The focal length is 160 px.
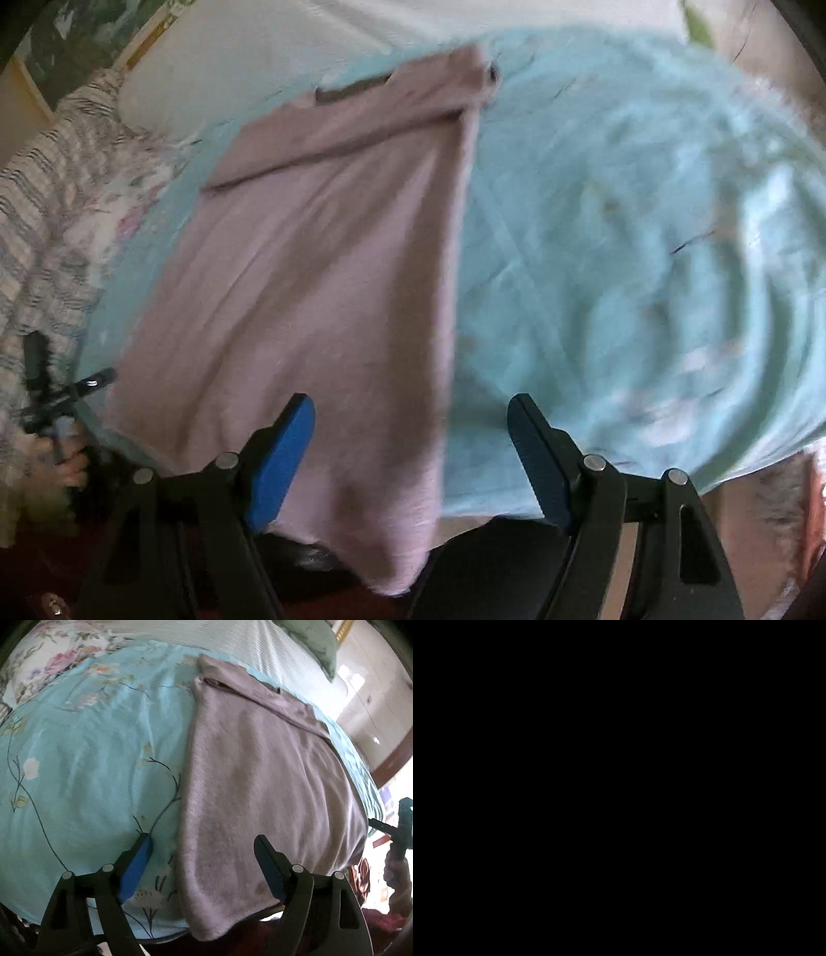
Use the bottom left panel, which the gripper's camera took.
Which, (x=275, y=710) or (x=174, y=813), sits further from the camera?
(x=275, y=710)

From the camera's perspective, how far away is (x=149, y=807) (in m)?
0.13

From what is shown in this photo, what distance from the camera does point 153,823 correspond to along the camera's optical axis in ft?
0.41

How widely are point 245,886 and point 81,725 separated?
0.26m

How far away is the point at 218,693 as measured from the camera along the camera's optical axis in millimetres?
269

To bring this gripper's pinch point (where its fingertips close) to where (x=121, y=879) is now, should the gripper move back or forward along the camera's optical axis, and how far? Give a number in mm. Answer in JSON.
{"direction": "back", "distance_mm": 69}

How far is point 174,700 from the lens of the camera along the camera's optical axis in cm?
21.8

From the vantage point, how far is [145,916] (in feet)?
0.29

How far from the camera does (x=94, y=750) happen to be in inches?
5.53

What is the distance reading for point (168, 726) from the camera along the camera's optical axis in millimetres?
184

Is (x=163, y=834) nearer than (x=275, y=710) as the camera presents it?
Yes

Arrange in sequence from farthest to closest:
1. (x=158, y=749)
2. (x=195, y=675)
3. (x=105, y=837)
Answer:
(x=195, y=675), (x=158, y=749), (x=105, y=837)

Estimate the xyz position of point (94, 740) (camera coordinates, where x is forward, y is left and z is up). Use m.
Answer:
(0.146, 0.126, 0.060)

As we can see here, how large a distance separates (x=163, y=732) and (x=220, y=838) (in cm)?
13.5

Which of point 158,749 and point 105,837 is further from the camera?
point 158,749

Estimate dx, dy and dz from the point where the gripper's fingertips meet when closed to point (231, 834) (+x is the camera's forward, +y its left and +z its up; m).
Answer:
(0.006, -0.026, -0.002)

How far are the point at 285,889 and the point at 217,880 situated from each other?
0.07 m

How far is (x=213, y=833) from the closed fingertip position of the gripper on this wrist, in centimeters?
0.9

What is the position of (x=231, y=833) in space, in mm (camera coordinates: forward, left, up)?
(137, -25, -36)

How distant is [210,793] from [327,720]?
87.4 cm

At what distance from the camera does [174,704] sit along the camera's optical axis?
0.21 metres

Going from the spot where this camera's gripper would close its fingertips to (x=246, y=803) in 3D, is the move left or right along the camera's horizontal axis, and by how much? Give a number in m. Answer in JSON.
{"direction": "right", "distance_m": 0.043}

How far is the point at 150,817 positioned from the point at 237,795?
8.7 cm

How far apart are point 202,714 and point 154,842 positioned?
0.594 feet

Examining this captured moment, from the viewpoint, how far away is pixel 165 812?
5.27 inches

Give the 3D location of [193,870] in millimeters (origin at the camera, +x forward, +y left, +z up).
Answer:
(111, 7, -59)

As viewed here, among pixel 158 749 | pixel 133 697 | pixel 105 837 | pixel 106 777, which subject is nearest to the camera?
pixel 105 837
